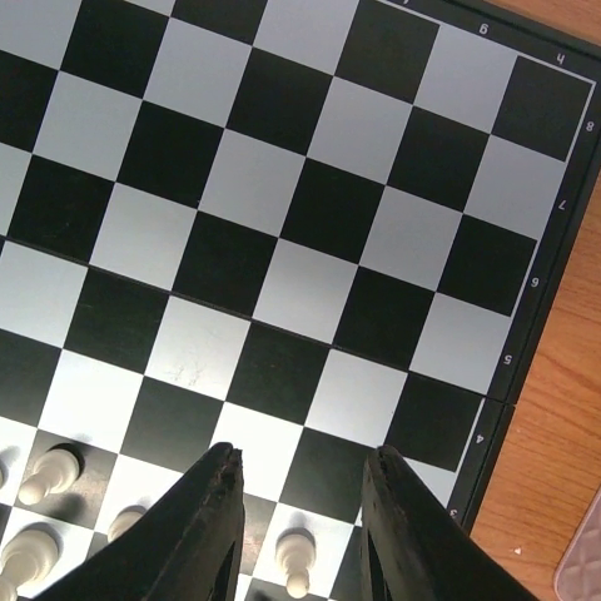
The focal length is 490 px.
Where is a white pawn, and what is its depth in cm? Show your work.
Location: (56, 470)
Edge pixels: (23, 503), (72, 454)
Apparent span = sqrt((72 - 23)**2 + (503 - 454)**2) = 69 px
Physical span ~ 2.3 cm
Depth = focal length * physical span / apparent span = 490 * 2.3 / 69 = 16.3 cm
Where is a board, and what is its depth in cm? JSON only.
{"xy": [273, 228], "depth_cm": 18.3}
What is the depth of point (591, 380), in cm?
21.0
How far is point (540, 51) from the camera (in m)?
0.184
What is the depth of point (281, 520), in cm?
18.9
